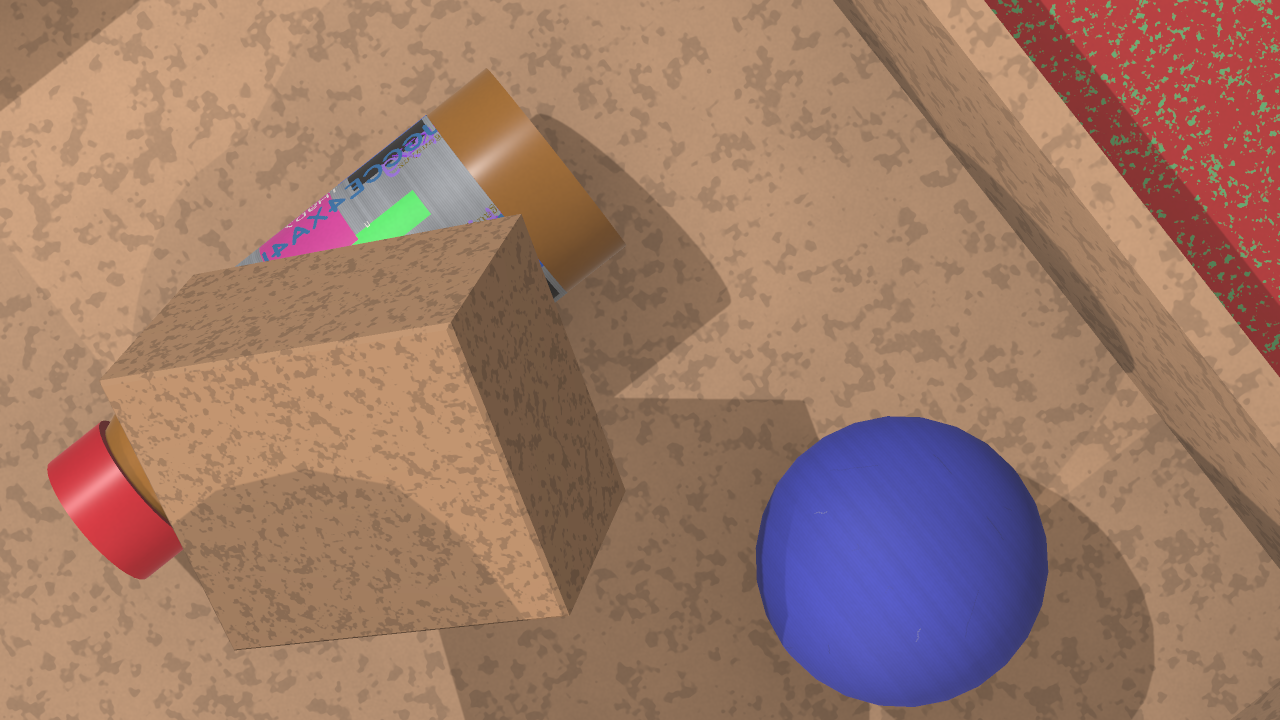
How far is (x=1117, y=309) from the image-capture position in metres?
0.386

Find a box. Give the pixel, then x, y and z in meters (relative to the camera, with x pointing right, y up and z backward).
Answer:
(373, 438), at (-0.043, -0.013, -0.328)

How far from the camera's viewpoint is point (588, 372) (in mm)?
423

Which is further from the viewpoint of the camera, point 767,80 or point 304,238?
point 767,80

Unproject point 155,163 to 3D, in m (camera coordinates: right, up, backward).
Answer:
(-0.101, 0.041, -0.422)

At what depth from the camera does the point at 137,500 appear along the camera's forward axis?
0.387 meters

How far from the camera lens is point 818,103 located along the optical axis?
1.384 ft

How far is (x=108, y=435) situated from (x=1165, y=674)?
0.730 feet

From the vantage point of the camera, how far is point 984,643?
374mm

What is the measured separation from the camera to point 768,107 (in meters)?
0.422

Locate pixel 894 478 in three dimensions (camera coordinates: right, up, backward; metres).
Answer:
(0.047, -0.022, -0.374)

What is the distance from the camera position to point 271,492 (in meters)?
0.340

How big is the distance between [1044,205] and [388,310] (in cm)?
13.0

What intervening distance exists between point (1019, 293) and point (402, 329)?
0.519ft

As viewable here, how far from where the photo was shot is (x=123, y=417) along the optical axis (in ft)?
1.114

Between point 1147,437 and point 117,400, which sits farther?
point 1147,437

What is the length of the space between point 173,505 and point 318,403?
3.9 cm
